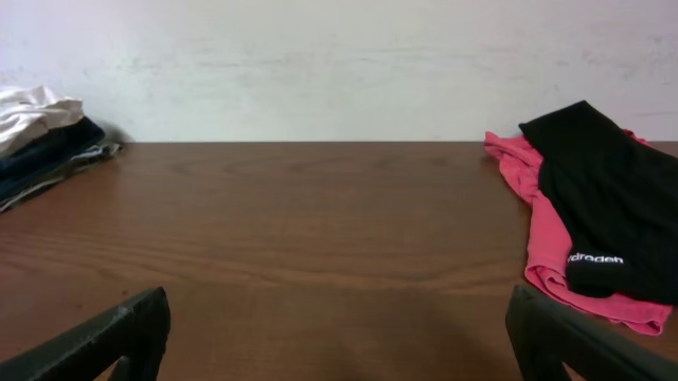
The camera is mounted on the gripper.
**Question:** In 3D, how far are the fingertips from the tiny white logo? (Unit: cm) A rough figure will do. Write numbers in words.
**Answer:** thirty-three centimetres

